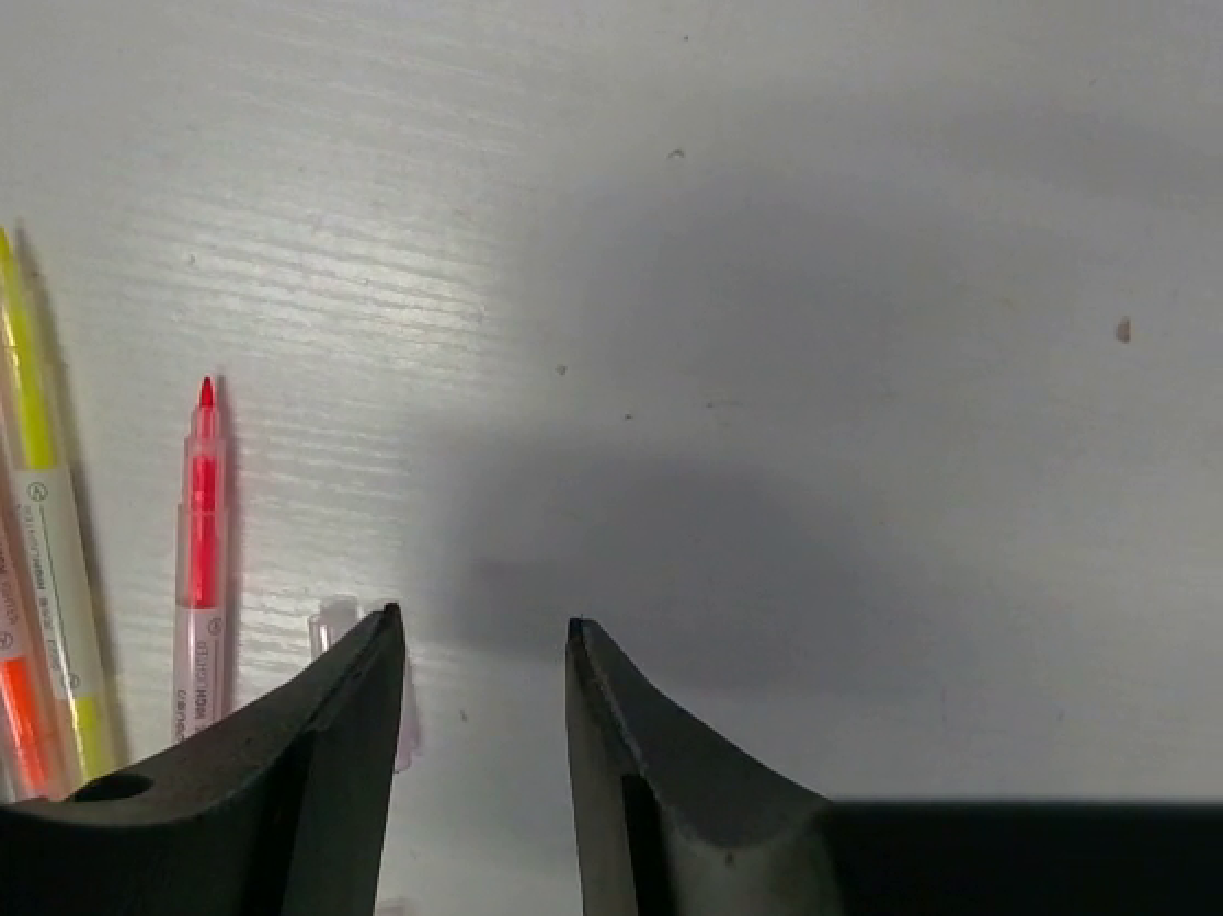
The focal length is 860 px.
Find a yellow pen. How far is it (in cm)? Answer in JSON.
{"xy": [47, 513], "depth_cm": 17.1}
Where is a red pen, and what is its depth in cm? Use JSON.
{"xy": [198, 700], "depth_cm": 18.0}
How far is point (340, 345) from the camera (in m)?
0.167
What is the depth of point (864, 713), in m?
0.183
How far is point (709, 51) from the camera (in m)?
0.152
